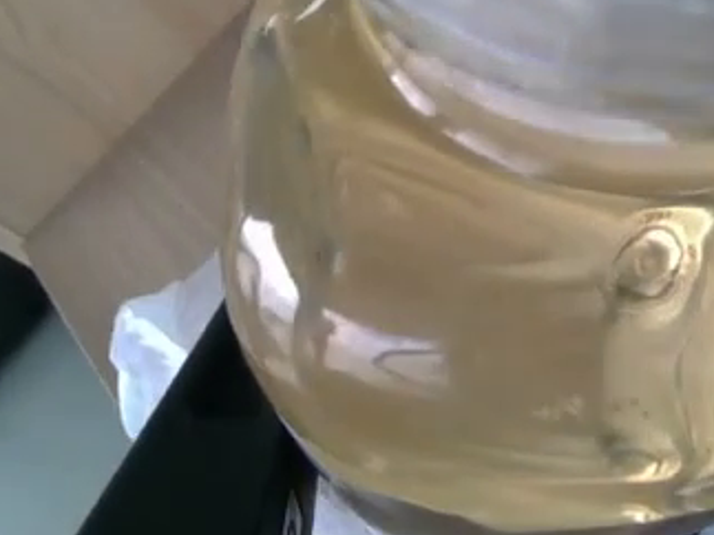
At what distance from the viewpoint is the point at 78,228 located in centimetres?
61.3

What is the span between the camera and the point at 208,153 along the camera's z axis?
589 mm

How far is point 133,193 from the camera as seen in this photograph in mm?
602

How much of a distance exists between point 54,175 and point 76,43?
12.0 centimetres

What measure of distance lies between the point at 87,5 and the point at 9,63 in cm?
7.6

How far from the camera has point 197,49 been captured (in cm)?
67.4

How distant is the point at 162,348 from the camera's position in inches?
13.36

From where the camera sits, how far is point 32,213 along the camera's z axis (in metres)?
0.682

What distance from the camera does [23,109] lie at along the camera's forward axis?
63.3 cm

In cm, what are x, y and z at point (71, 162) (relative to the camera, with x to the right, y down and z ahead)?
(-24.9, -9.5, 67.6)

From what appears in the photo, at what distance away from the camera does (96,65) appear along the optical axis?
64.3 cm

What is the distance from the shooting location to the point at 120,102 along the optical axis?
67.1cm

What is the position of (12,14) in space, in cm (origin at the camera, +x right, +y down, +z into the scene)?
(-26.5, -19.9, 59.2)

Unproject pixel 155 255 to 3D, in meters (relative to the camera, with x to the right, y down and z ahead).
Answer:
(-0.142, -0.010, 0.548)
